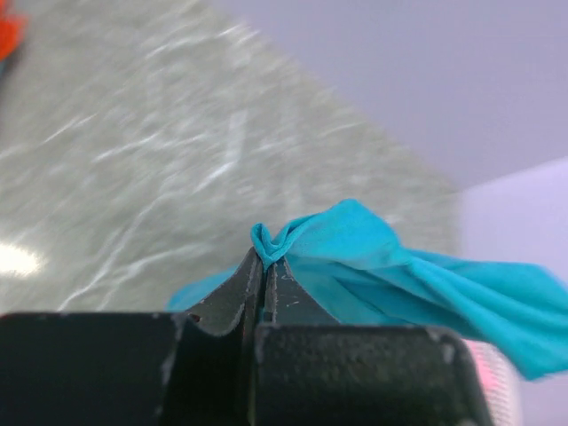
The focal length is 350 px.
The spot at [513, 179] lies at roughly 84.4 cm from the camera.
Looking through the camera, the spot at [384, 358] is about 3.1 cm away.
The spot at [563, 161] appears at a camera distance of 77.0 cm.
Of the two, the spot at [550, 197] and the spot at [245, 279], the one nearest the camera is the spot at [245, 279].
The distance from the spot at [550, 197] to the spot at [384, 358] is 93.9 cm.
The depth of the spot at [105, 103] is 41.1 cm.
Looking through the camera, the spot at [509, 91] is about 63.0 cm away.
